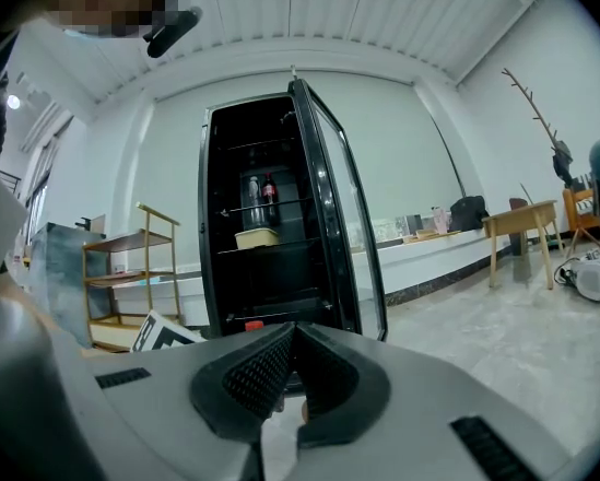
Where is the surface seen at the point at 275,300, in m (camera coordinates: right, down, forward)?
(-0.096, 0.239, 0.633)

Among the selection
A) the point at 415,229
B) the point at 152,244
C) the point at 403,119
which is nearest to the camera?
the point at 152,244

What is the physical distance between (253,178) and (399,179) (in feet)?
4.314

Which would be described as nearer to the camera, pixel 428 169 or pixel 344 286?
pixel 344 286

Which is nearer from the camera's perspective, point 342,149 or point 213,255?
point 213,255

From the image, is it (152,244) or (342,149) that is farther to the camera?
(152,244)

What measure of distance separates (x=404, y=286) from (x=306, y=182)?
96.8cm

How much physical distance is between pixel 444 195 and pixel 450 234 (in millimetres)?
679

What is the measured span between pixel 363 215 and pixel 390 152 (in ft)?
3.845

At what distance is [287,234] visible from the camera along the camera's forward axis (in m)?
0.748

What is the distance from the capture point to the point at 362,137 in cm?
134.8

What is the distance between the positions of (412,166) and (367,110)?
0.764m

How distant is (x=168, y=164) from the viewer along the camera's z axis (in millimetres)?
1179

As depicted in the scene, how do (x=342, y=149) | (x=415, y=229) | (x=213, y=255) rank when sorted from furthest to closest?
(x=415, y=229) → (x=342, y=149) → (x=213, y=255)

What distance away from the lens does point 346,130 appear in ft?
4.401

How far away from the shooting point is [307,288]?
2.389 ft

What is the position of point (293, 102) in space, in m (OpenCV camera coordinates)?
(-0.024, -0.513, 0.499)

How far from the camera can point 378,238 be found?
1.288 meters

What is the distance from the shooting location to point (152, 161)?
3.837 ft

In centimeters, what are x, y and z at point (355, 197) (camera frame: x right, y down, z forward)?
(24.8, -19.2, 69.5)

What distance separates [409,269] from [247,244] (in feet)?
3.482

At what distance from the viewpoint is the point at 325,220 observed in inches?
16.55

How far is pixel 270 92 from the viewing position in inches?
52.62
